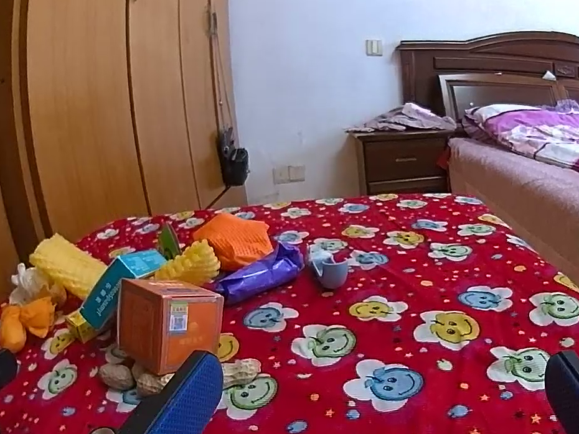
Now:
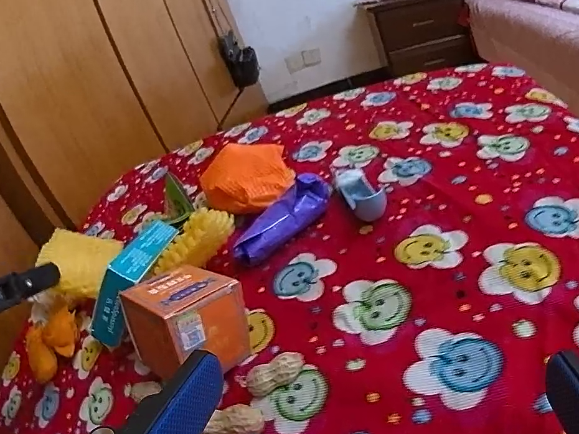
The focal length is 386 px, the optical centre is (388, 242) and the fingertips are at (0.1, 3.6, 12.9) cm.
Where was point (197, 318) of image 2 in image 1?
[185, 310]
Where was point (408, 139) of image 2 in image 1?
[373, 239]
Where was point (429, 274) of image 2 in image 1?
[374, 325]
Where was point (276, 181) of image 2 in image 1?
[259, 248]
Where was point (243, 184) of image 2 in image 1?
[232, 242]
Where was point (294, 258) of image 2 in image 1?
[265, 304]
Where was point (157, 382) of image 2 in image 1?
[129, 366]
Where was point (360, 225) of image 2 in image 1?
[323, 290]
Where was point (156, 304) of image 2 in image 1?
[156, 289]
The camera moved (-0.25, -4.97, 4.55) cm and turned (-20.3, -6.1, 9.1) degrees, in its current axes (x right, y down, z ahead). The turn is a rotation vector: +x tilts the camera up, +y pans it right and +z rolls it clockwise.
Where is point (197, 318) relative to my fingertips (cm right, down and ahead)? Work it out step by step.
Same point in image 1: (185, 310)
Lens distortion: noticeable, but triangulation still works here
With the camera's turn undone = (185, 310) rotated by (20.3, 6.1, -9.1) degrees = (239, 199)
Disparity in y = 199 − 318 = -119 px
Pixels from centre = 199 − 242 = -43 px
Depth = (focal length × move down − pixels from centre × move ahead) ÷ disparity = (386 × (-4.97) − (-43) × 4.55) ÷ (-119) = (-1918.42 − (-195.65)) ÷ (-119) = -1722.77 ÷ (-119) = 14.5 cm
Right of the camera ≈ -8.0 cm
Down from the camera ≈ 3.2 cm
From the fingertips = (right, down, depth) − fingertips = (-8.0, 3.2, 14.5) − (0.1, 3.6, 12.9) = (-8.1, -0.4, 1.6) cm
Between the fingers? no
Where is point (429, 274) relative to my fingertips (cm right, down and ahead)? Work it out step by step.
Same point in image 1: (374, 325)
Lens distortion: small
With the camera's turn undone = (374, 325) rotated by (20.3, 6.1, -9.1) degrees = (418, 185)
Disparity in y = 185 − 274 = -89 px
Pixels from centre = 185 − 242 = -57 px
Depth = (focal length × move down − pixels from centre × move ahead) ÷ disparity = (386 × (-4.97) − (-57) × 4.55) ÷ (-89) = (-1918.42 − (-259.35)) ÷ (-89) = -1659.07 ÷ (-89) = 18.6 cm
Right of the camera = (x − centre x) × depth ÷ focal length = (429 − 388) × 18.6 ÷ 386 = 2.0 cm
Down from the camera = (y − centre y) × depth ÷ focal length = (274 − 242) × 18.6 ÷ 386 = 1.5 cm
From the fingertips = (right, down, depth) − fingertips = (2.0, 1.5, 18.6) − (0.1, 3.6, 12.9) = (1.9, -2.1, 5.7) cm
Between the fingers? no
